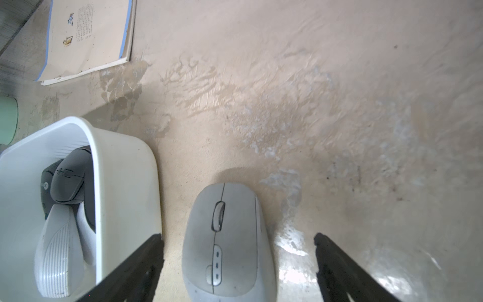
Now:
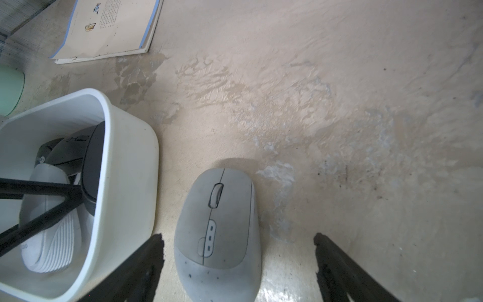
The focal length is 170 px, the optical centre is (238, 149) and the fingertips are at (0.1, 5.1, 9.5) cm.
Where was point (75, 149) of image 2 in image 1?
[71, 179]
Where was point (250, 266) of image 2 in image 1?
[263, 288]
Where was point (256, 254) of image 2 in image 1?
[269, 272]
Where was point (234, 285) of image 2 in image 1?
out of view
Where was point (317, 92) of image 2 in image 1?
[318, 84]
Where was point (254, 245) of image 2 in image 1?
[265, 263]
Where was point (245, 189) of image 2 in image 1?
[249, 205]
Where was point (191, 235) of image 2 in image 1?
[198, 262]
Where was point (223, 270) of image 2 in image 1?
[235, 298]
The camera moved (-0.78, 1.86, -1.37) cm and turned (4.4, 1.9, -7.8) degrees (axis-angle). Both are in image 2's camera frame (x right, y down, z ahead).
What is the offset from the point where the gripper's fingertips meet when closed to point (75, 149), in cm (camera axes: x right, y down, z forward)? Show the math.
In image 1: (71, 179)
Lens distortion: small
With the camera's turn undone = (71, 179) rotated by (-4.4, -1.9, 7.8) degrees = (54, 169)
Disparity in x = 54 − 75 = -21 px
Pixels from centre = 54 − 238 = -184 px
Depth = (focal length × move right − pixels from centre × move ahead) / disparity = (170 × (-0.78) − (-184) × (-1.37)) / (-21) = (-132.6 − 252.08) / (-21) = -384.68 / (-21) = 18.3 cm
Right of the camera ≈ -17.7 cm
Down from the camera ≈ 0.0 cm
From the fingertips = (right, down, depth) − fingertips = (-17.7, 0.0, 18.3) − (0.1, 5.1, 9.5) = (-17.8, -5.1, 8.8) cm
Between the fingers? no
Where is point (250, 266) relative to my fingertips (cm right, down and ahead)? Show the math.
In image 1: (263, 288)
Lens distortion: small
With the camera's turn undone = (263, 288) rotated by (-4.4, -1.9, 7.8) degrees = (238, 313)
Disparity in y = 313 − 266 = 47 px
Pixels from centre = 313 − 149 = 164 px
Depth = (focal length × move down − pixels from centre × move ahead) / disparity = (170 × 1.86 − 164 × (-1.37)) / 47 = (316.2 − (-224.68)) / 47 = 540.88 / 47 = 11.5 cm
Right of the camera ≈ 0.8 cm
Down from the camera ≈ 7.4 cm
From the fingertips = (right, down, depth) − fingertips = (0.8, 7.4, 11.5) − (0.1, 5.1, 9.5) = (0.7, 2.3, 2.0) cm
Between the fingers? no
